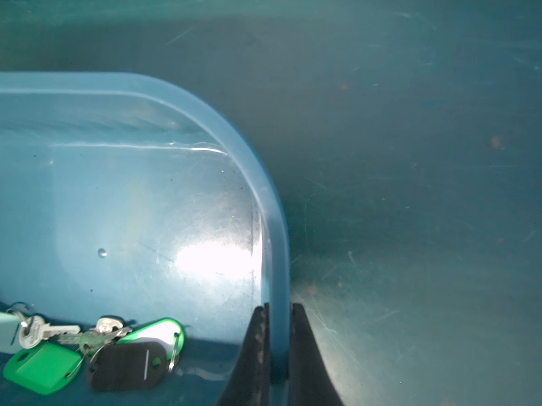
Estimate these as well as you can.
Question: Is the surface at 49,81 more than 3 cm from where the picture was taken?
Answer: Yes.

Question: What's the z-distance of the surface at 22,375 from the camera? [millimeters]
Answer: 140 mm or so.

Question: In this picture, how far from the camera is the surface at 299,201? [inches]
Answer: About 5.8 in.

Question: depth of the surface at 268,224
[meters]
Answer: The depth is 0.077 m.

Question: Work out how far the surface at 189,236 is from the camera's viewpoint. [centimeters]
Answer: 14.7 cm, roughly.

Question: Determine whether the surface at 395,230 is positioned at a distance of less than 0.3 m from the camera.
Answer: Yes.

